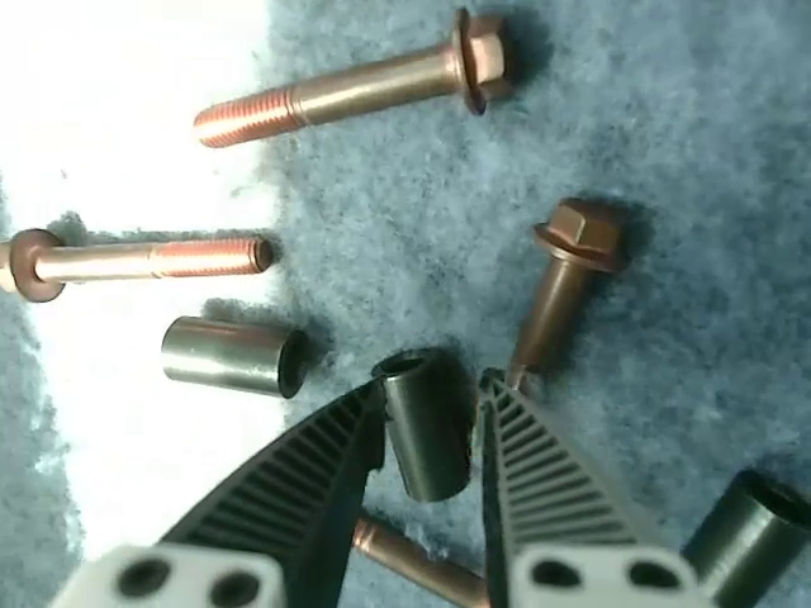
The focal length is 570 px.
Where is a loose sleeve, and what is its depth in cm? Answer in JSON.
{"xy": [235, 357], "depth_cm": 14.1}
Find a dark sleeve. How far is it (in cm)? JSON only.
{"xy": [428, 437], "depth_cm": 13.5}
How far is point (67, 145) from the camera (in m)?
0.150
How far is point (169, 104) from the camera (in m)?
0.139
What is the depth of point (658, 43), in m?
0.111
